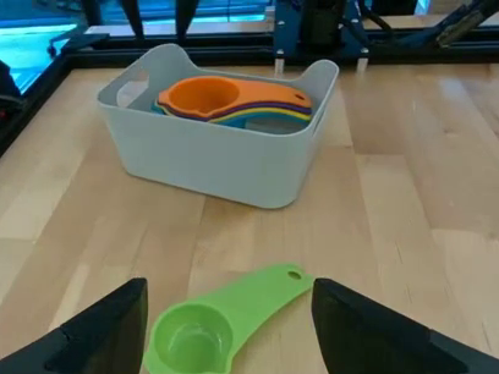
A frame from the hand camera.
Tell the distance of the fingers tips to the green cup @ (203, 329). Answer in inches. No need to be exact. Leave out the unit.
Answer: 6
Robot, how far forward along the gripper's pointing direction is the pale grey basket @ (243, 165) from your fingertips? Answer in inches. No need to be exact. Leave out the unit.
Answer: 9
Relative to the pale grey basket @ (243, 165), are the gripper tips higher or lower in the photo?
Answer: lower
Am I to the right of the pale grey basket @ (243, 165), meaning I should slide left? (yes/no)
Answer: no
